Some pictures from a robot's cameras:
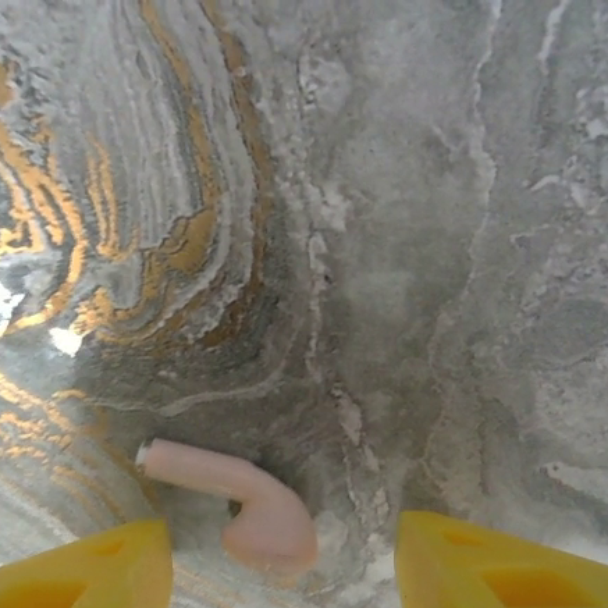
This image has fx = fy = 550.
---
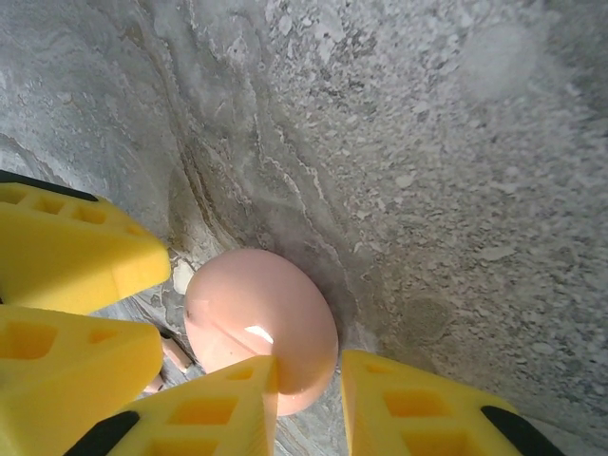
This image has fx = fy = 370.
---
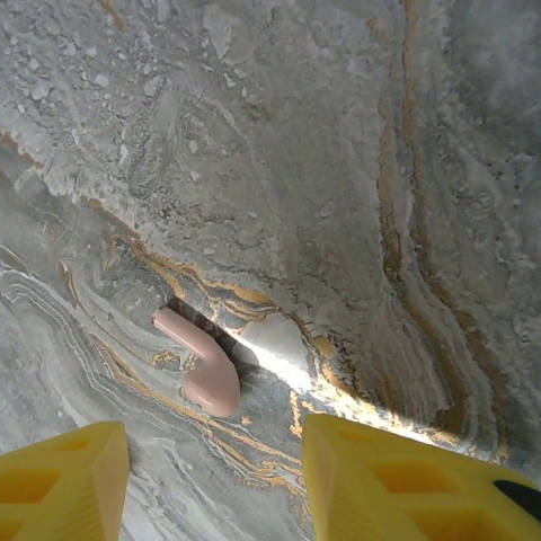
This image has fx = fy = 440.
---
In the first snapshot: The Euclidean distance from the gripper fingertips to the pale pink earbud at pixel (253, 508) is 0.3 inches.
